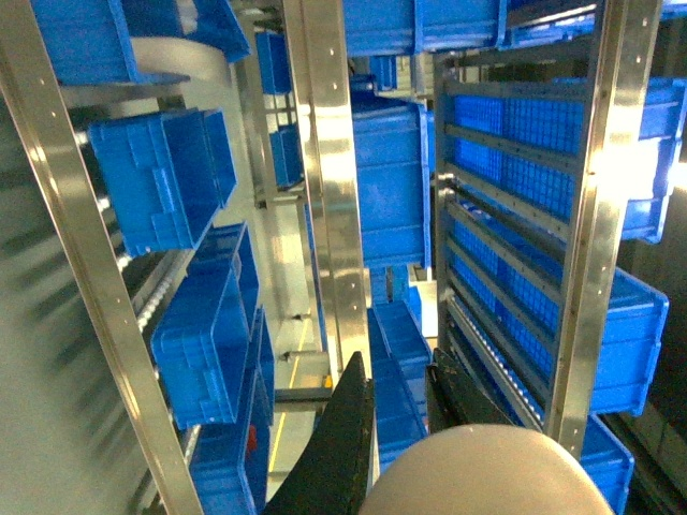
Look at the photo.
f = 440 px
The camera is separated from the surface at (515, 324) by 57.9 in.
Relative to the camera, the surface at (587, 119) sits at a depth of 32.9 in.
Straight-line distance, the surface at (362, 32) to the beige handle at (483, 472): 35.0 in.
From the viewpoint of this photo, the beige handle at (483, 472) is 2.6 in away.
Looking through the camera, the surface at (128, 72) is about 31.1 in away.
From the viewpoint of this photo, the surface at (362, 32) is 32.1 in away.
